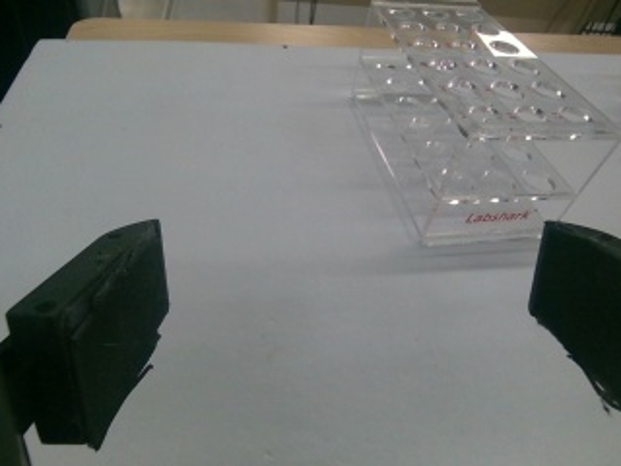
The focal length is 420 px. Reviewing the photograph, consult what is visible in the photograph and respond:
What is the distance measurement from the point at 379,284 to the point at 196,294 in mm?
87

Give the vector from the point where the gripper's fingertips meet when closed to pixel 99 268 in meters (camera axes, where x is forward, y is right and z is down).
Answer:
(-0.041, -0.044, 0.004)

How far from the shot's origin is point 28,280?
0.605 feet

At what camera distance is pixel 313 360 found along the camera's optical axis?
176 millimetres

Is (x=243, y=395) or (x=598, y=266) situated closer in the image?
(x=598, y=266)

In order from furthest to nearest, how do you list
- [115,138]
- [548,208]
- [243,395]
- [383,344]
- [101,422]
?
[115,138]
[548,208]
[383,344]
[243,395]
[101,422]

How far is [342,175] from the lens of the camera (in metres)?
0.261

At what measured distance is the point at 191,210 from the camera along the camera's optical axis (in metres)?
0.226

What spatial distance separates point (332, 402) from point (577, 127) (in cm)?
16.2

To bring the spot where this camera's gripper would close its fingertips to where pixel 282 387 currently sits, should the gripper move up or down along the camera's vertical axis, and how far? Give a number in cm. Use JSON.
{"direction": "down", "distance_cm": 5.9}

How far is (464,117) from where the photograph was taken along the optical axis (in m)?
0.188

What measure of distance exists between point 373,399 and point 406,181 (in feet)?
0.462

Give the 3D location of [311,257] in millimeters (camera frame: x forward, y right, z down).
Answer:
(213, 0, 12)

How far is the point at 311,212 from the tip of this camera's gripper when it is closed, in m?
0.125

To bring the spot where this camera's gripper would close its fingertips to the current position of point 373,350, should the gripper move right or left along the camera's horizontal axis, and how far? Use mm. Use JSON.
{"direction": "right", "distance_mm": 19}

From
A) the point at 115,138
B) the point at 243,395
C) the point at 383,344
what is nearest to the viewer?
the point at 243,395

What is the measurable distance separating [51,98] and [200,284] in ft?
0.638

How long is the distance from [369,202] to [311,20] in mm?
1416

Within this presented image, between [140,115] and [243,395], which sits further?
[140,115]

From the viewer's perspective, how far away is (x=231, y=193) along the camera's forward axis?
0.240 metres

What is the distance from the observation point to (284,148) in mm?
274

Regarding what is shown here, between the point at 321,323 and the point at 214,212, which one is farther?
the point at 214,212

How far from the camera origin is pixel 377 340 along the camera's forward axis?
18.5 cm

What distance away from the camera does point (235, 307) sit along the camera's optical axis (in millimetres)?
188

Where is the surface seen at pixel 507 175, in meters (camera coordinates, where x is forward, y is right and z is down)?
(0.204, 0.095, -0.028)

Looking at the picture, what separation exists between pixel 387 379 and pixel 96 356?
0.434 ft

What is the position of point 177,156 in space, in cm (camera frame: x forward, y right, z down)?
(25.7, -8.1, -4.7)
